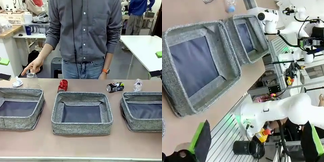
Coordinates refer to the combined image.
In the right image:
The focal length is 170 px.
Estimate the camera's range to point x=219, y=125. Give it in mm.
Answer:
789 mm
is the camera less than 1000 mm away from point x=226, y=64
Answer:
Yes
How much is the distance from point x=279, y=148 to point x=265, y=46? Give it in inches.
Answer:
29.0 in
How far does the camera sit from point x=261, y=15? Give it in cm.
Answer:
131.4 cm
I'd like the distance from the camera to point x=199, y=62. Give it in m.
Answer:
0.531 m
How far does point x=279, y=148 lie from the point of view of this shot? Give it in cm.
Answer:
112.6 cm
